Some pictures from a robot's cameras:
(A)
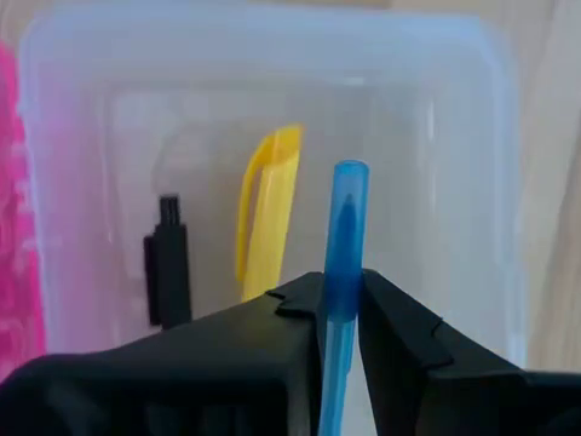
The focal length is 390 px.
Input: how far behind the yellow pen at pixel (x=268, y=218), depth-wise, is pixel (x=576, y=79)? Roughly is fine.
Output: 5cm
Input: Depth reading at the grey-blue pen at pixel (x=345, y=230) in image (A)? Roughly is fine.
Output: 9cm
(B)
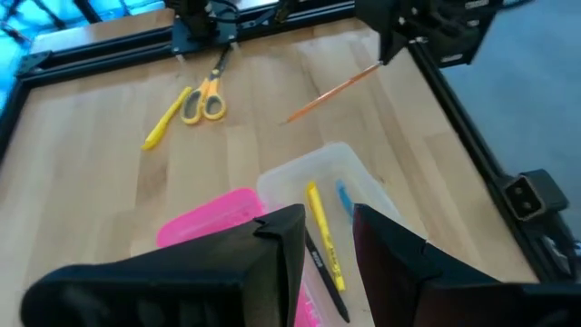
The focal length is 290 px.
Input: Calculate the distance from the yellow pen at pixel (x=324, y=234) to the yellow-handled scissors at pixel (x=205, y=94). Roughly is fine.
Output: 31cm
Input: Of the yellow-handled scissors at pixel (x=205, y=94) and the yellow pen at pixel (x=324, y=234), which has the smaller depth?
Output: the yellow pen
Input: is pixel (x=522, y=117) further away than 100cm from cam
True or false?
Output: true
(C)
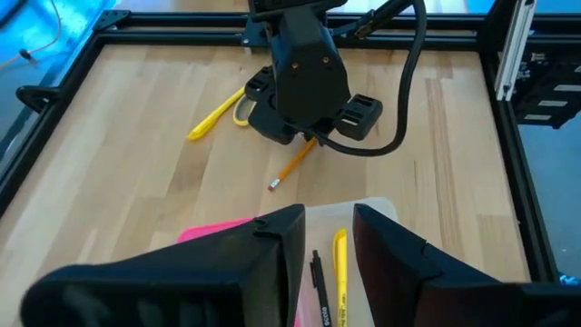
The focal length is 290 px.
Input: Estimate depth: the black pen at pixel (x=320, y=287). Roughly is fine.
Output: 34cm
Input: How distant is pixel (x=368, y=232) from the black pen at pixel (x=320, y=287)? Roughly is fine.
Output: 28cm
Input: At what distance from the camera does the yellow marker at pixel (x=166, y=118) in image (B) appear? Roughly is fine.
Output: 48cm
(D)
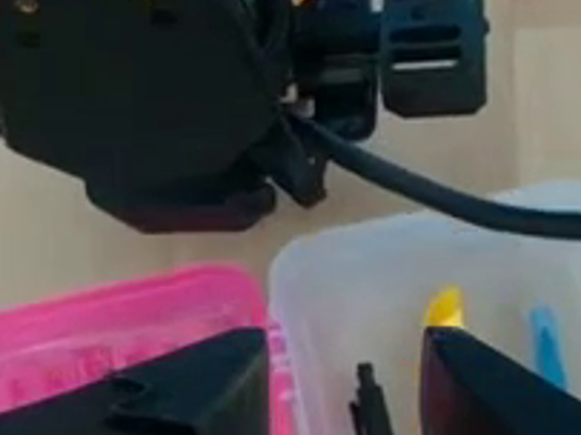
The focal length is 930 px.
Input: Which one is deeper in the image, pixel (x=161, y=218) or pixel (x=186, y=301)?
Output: pixel (x=186, y=301)
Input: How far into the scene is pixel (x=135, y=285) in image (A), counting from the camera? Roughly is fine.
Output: 12cm
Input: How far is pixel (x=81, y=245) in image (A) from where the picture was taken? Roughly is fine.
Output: 12cm
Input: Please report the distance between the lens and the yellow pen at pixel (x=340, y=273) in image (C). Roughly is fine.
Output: 34cm
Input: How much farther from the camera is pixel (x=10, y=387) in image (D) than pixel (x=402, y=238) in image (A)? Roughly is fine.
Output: 23cm
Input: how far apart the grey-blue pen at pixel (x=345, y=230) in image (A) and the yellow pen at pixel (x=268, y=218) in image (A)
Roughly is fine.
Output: 3cm
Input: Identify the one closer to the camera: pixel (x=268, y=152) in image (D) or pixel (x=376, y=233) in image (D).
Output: pixel (x=268, y=152) in image (D)
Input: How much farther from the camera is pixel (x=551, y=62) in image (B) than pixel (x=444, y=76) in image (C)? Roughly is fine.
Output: 103cm
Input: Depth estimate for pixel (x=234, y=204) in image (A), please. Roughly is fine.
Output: 13cm
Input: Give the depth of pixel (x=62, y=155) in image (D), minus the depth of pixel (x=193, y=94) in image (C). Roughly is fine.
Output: -29cm
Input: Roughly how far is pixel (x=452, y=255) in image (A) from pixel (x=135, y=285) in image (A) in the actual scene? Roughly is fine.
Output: 12cm
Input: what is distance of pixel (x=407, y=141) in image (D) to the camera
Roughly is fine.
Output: 41cm
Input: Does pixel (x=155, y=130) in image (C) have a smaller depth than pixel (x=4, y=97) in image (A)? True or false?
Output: false
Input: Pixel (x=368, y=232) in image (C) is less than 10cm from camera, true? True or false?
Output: true
